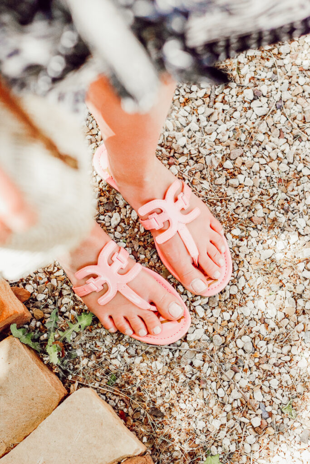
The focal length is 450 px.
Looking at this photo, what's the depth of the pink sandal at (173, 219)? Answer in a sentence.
It's 562 mm away.
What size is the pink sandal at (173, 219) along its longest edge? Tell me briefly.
Roughly 235 mm.
